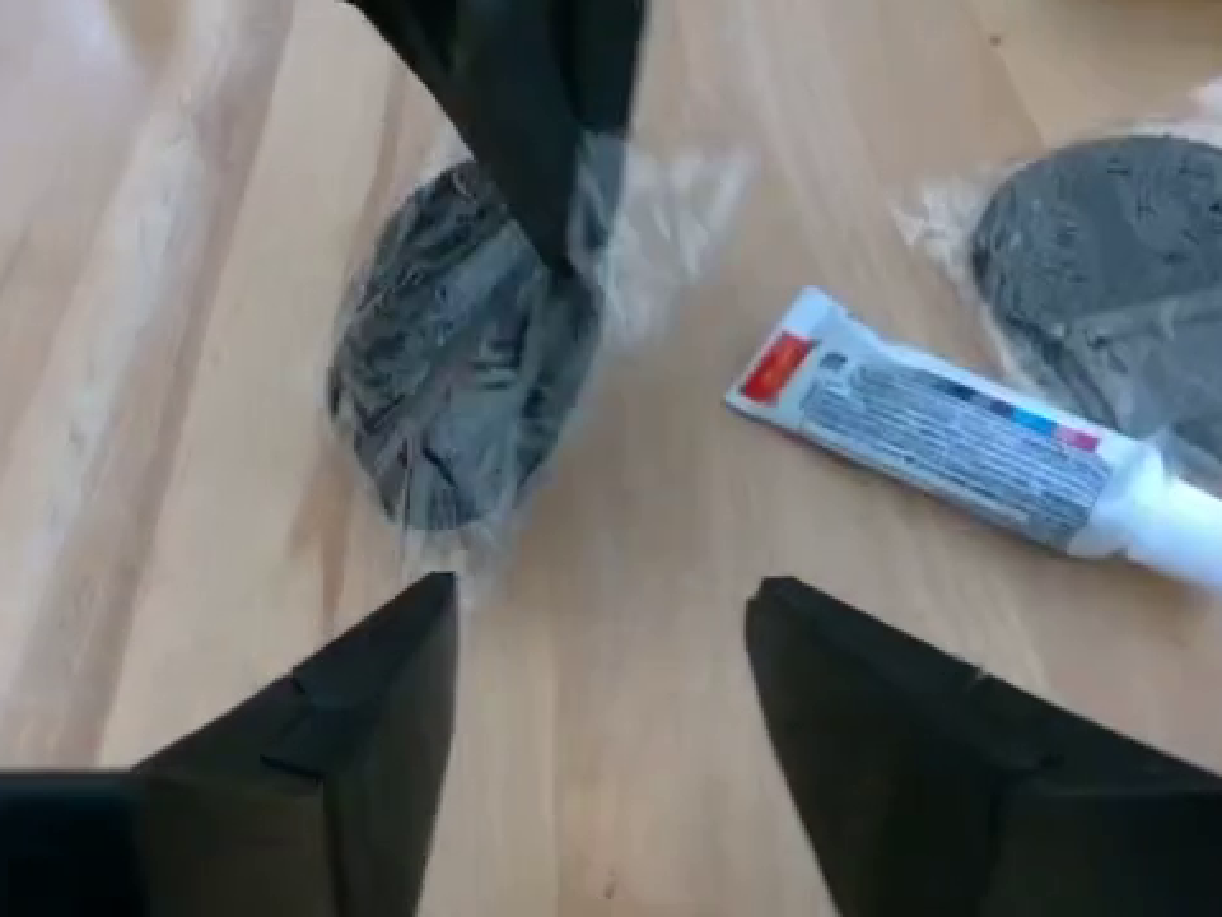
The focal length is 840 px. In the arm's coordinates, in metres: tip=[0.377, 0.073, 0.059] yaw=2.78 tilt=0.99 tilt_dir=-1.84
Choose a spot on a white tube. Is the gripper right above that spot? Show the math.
White tube: at (1052, 475)
Spot straight below the gripper: (617, 738)
Error right in the picture ≈ 0.085 m
Error up in the picture ≈ 0.039 m
Picture right, in the arm's axes = (cos(yaw), sin(yaw)) = (cos(2.78), sin(2.78)) = (-0.935, 0.354)
Picture up, in the arm's axes = (-sin(yaw), cos(yaw)) = (-0.354, -0.935)
Move = error right * picture right + error up * picture up = 0.085 * (-0.935, 0.354) + 0.039 * (-0.354, -0.935) = (-0.093, -0.006) m
New position = tip + move = (0.377, 0.073) + (-0.093, -0.006) = (0.284, 0.067) m
Distance to move = sqrt((-0.093)^2 + (-0.006)^2) = 0.093 m
Lined up (within 0.02 m)? 0.093 >= 0.02, so no
